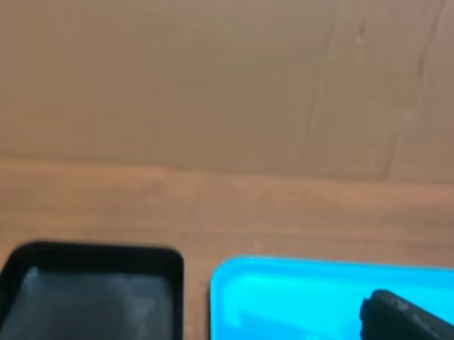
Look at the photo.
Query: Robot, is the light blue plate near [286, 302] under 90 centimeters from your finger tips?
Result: yes
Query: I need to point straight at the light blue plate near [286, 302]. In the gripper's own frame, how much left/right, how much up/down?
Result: 12.2 centimeters to the right and 24.4 centimeters down
